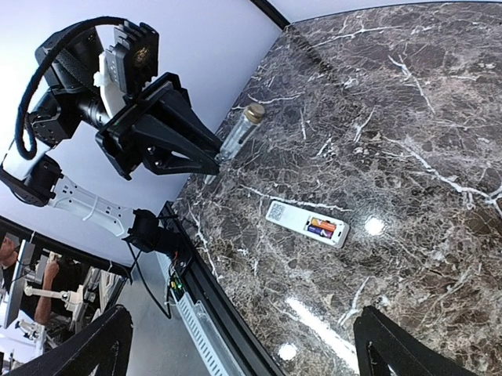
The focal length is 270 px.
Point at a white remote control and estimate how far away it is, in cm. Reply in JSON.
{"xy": [328, 230], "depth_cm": 34.8}
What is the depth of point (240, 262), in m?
0.477
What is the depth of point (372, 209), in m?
0.331
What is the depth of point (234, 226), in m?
0.534
